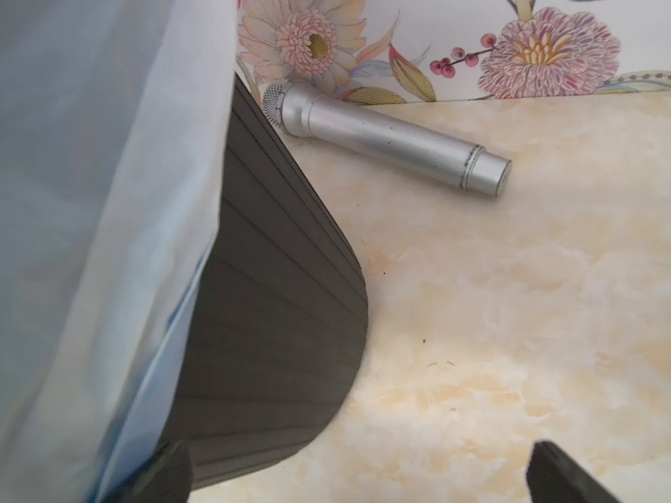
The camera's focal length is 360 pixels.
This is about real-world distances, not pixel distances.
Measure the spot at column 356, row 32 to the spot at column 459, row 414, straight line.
Roughly 27.0 centimetres.
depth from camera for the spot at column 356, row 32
Roughly 29.1 centimetres.
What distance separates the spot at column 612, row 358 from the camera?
Roughly 18.8 centimetres.
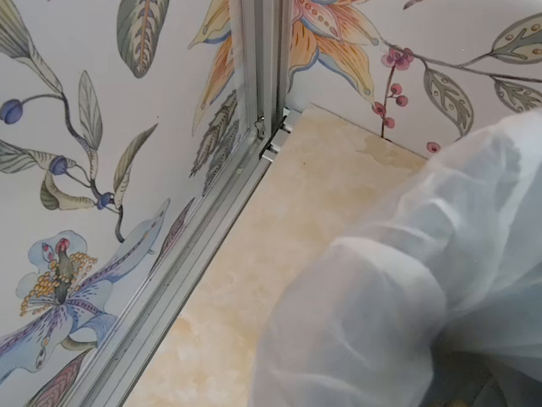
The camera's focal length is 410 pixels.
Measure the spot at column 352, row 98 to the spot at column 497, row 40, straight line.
Roughly 14.8 centimetres.
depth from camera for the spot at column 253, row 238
Roughly 39.3 centimetres.
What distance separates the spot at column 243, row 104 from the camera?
Roughly 46.2 centimetres.
